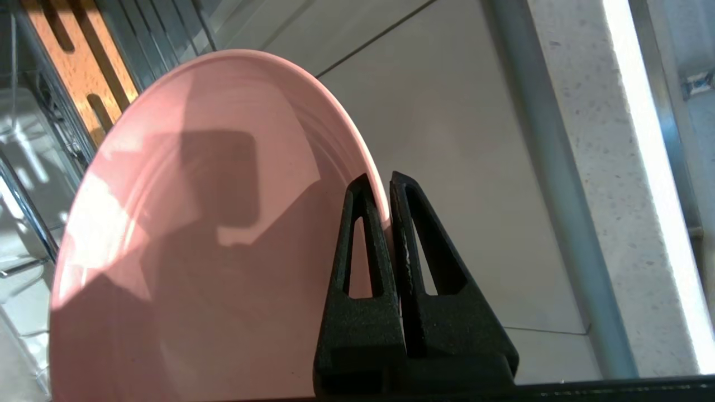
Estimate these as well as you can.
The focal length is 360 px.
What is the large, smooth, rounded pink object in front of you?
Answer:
A pink plate
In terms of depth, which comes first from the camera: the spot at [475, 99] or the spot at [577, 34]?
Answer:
the spot at [577, 34]
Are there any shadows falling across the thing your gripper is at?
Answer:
Yes, clear darker shadows fall across its surface.
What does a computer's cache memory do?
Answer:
It keeps frequently used data close at hand so the processor can reach it faster.
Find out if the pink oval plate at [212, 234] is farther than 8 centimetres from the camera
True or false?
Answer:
true
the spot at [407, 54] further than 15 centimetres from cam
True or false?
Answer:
true
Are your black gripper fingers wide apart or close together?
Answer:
They are close together, at the rim of the object between them.
